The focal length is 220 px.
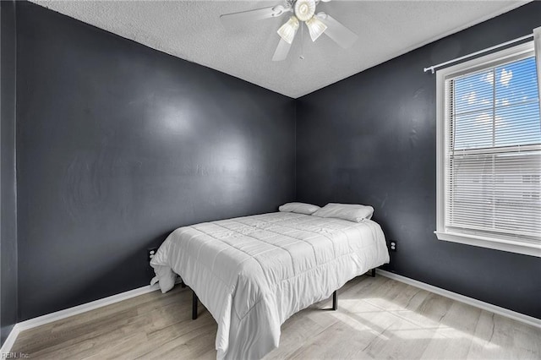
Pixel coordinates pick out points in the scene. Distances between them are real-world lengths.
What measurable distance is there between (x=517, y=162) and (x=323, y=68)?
2.18 m

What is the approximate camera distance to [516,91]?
6.12ft

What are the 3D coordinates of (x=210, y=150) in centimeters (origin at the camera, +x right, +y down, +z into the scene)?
(-78, -39, 282)

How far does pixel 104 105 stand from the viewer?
209 centimetres

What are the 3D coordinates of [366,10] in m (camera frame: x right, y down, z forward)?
(0.82, -1.45, 1.85)

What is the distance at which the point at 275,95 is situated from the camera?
360 cm

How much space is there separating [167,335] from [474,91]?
346cm

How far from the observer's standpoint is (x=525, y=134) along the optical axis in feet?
5.98

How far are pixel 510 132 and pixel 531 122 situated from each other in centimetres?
13

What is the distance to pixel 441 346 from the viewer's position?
1532 millimetres

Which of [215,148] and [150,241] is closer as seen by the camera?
[150,241]

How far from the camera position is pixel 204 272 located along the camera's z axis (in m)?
1.63

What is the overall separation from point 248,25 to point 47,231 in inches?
99.2

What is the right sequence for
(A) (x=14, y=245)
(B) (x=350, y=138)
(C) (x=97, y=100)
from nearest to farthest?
(A) (x=14, y=245) → (C) (x=97, y=100) → (B) (x=350, y=138)

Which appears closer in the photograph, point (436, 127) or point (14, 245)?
point (14, 245)

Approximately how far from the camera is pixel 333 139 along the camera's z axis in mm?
3316

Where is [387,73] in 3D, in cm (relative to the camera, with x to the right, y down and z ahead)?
(147, -133, 271)

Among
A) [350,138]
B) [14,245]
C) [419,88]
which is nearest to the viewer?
[14,245]

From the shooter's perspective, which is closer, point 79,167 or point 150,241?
point 79,167

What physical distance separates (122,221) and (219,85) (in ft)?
6.61

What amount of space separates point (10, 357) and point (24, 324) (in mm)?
354

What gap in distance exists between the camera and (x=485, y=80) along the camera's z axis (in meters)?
2.03

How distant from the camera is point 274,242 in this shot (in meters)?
1.76
